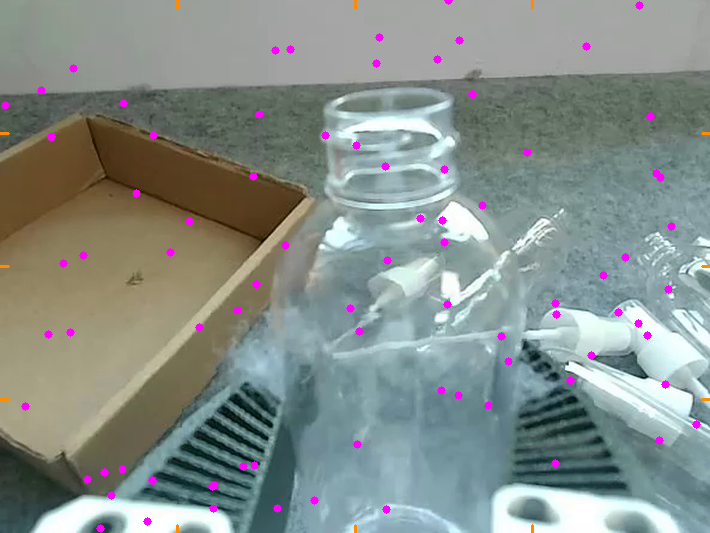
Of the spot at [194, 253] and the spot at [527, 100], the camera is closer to the spot at [194, 253].
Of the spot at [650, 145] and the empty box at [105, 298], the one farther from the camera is the spot at [650, 145].
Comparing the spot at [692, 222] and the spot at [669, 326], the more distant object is the spot at [692, 222].
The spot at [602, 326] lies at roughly 249 millimetres from the camera.
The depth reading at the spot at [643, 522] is 74 millimetres.
